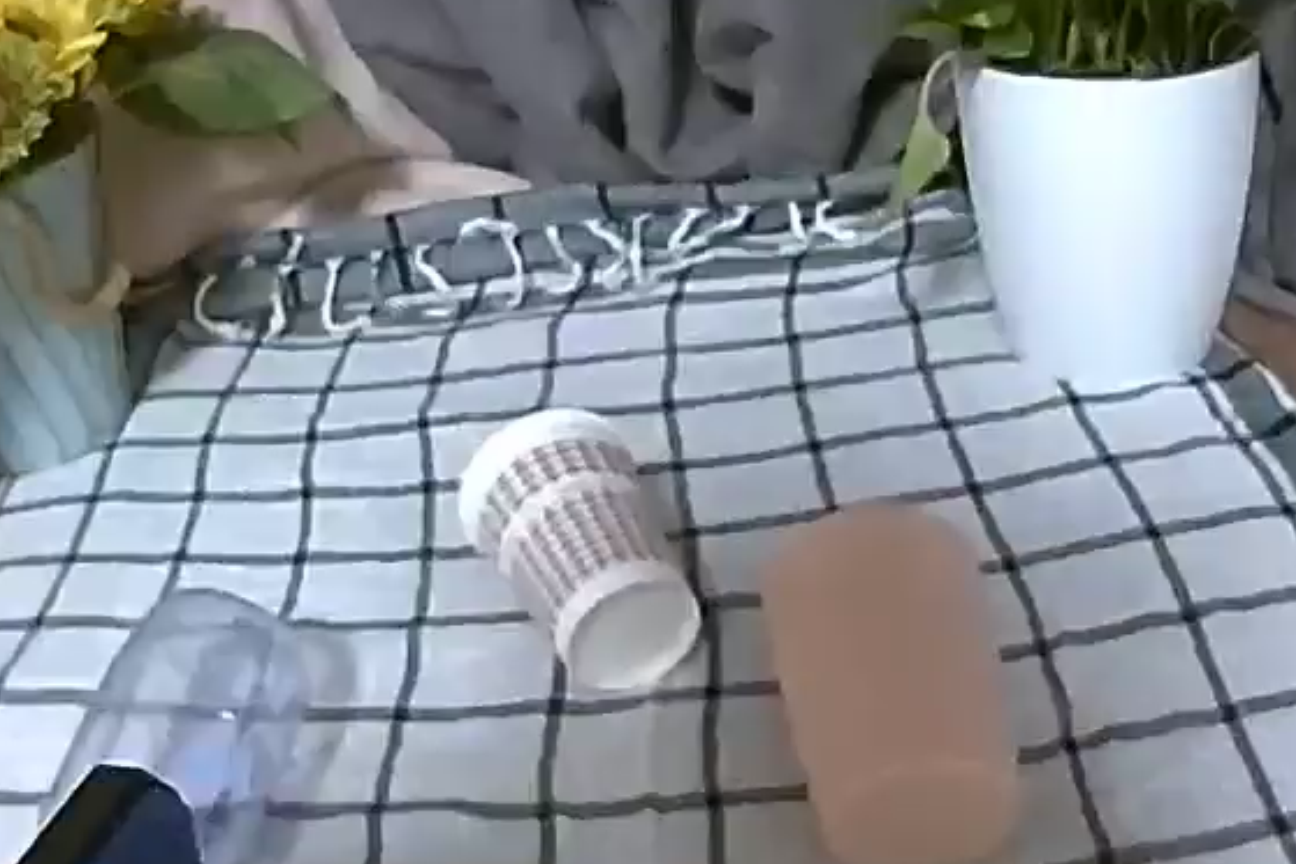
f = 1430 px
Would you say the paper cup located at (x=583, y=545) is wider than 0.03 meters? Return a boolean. True
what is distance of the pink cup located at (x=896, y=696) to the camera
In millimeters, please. Roughly 412 millimeters
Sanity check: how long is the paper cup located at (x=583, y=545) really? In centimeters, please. Roughly 11.2 centimeters
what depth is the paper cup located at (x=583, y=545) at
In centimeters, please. Roughly 49.8 centimeters
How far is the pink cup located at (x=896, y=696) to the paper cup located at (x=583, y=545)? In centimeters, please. Roughly 13.8 centimeters
